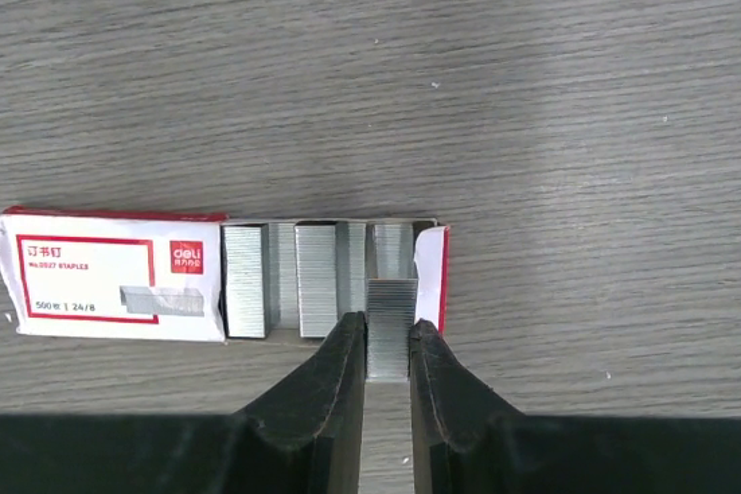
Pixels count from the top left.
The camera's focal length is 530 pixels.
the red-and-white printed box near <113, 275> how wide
1.6 inches.

